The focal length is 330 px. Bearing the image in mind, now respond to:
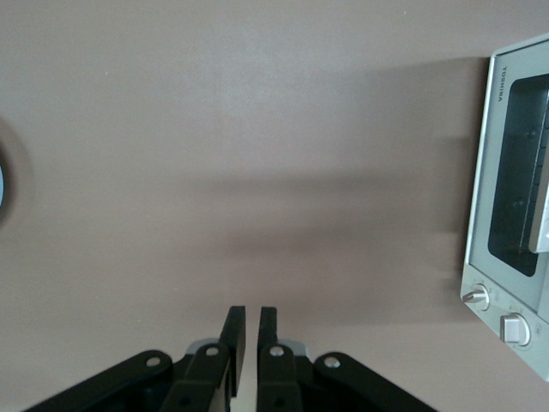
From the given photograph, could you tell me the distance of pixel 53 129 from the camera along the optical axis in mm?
477

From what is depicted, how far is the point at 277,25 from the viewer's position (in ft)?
1.466

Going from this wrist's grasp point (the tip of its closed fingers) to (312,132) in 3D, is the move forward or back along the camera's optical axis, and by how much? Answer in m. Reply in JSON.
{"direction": "forward", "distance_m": 0.328}

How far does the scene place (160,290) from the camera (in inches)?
21.35

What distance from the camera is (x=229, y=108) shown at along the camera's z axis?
473 millimetres

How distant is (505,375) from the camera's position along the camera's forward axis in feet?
1.947

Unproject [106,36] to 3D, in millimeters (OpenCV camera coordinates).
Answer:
(-235, -233, 448)

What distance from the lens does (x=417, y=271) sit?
0.540 m

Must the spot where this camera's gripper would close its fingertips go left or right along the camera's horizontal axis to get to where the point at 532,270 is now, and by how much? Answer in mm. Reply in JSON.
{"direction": "right", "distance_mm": 303}

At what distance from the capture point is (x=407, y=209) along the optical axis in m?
0.513

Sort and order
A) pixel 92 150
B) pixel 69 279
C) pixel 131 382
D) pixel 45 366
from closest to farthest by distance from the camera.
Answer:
1. pixel 131 382
2. pixel 92 150
3. pixel 69 279
4. pixel 45 366

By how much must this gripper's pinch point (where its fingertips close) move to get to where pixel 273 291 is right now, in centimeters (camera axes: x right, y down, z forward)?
(0.1, 8.6, 39.0)

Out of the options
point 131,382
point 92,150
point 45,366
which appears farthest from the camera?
point 45,366

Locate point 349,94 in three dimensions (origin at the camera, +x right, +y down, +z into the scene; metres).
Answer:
(0.101, -0.159, 0.470)

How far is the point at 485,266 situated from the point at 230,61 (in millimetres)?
460

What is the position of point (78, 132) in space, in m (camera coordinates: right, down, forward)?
(-0.292, -0.108, 0.478)

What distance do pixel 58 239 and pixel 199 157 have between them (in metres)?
0.263

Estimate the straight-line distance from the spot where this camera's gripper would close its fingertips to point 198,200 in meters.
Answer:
0.373

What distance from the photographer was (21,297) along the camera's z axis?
0.543 m

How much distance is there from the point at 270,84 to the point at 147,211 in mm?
267

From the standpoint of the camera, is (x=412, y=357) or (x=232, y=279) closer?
(x=232, y=279)

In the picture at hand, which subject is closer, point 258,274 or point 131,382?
point 131,382

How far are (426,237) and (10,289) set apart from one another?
683 mm

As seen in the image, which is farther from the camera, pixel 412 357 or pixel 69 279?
pixel 412 357

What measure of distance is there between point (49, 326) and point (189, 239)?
0.294m

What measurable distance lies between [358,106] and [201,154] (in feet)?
0.787

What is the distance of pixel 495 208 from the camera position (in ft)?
1.462
